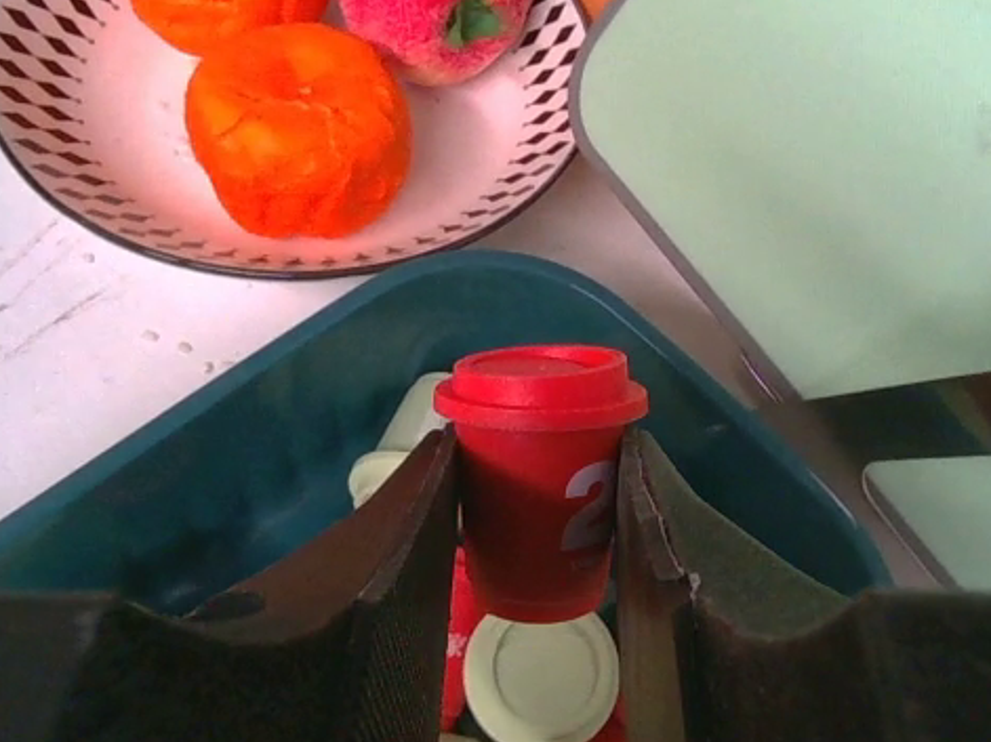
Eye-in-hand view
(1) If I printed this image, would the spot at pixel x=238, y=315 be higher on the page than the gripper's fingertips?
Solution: Yes.
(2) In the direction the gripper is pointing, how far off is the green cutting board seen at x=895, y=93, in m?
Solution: The green cutting board seen at x=895, y=93: 0.096 metres.
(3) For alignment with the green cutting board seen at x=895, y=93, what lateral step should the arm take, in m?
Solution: That's 0.092 metres right.
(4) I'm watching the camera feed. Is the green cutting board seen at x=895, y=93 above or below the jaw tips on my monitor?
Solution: The green cutting board seen at x=895, y=93 appears above the jaw tips in the frame.
